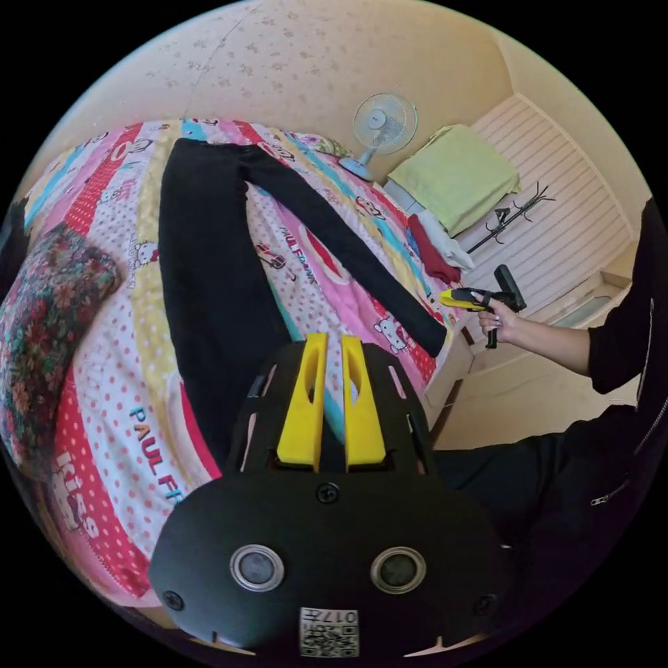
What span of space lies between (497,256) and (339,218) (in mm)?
2367

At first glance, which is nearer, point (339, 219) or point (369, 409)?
point (369, 409)

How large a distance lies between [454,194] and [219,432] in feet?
8.258

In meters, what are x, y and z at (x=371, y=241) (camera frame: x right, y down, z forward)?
(0.123, -0.353, 0.638)

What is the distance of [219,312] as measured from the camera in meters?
0.245

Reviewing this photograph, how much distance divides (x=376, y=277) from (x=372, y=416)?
47.4 cm

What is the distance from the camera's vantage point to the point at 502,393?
114.0 centimetres

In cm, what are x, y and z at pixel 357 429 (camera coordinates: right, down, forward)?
(0.8, 3.4, 7.1)

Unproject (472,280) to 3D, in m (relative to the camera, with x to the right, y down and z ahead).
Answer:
(1.801, -0.797, 2.173)

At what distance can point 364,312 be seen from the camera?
437 millimetres

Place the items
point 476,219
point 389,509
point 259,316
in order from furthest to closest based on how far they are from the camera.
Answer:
point 476,219 > point 259,316 > point 389,509

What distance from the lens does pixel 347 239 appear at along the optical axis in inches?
20.19

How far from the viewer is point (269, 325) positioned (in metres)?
0.276

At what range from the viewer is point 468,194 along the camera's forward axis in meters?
1.418

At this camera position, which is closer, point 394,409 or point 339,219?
point 394,409

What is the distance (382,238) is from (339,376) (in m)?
0.636

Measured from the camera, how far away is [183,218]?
0.259 meters

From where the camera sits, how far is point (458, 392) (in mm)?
1686

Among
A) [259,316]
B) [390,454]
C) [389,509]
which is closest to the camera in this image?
[389,509]

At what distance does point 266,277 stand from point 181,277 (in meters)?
0.138

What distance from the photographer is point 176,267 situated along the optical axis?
8.98 inches

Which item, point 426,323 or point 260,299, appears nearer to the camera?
point 260,299

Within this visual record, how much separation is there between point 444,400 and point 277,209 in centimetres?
202.1
